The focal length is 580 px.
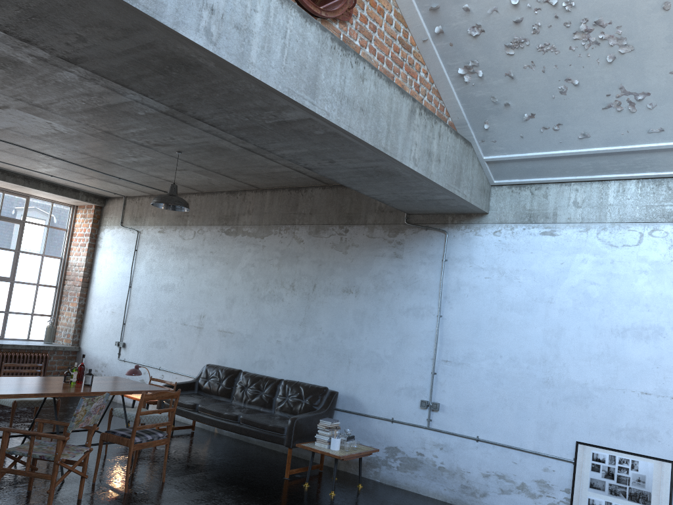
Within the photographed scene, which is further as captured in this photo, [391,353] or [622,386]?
[391,353]

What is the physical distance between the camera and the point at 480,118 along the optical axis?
627 centimetres

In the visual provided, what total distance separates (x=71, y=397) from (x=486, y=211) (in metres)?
8.18

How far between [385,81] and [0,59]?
347 cm

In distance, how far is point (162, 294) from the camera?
1042 cm

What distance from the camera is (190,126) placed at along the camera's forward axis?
6.58m

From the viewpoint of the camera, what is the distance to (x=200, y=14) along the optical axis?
3427 mm

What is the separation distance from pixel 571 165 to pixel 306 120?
3345 mm

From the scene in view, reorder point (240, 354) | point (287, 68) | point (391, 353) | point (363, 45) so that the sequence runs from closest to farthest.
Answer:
point (287, 68) < point (363, 45) < point (391, 353) < point (240, 354)

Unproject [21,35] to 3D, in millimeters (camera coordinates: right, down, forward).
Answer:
(-1944, -1336, 3596)

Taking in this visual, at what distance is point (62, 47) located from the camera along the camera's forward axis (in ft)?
12.1

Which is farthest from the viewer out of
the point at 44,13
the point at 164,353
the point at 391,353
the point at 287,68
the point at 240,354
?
the point at 164,353

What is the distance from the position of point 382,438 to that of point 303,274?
259 centimetres

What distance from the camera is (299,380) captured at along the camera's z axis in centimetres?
832

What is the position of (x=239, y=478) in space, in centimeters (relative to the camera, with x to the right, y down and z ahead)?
(-112, 261, 674)

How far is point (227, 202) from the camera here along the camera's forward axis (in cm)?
982

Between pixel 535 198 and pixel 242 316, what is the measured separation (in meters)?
4.78

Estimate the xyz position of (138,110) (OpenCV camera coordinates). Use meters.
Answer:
(-2.12, -1.52, 6.24)

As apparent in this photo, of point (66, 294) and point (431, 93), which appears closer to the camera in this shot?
point (431, 93)

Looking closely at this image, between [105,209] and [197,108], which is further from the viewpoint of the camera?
[105,209]

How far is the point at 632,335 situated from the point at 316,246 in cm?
432

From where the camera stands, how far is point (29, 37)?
3611mm

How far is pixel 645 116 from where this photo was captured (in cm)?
548
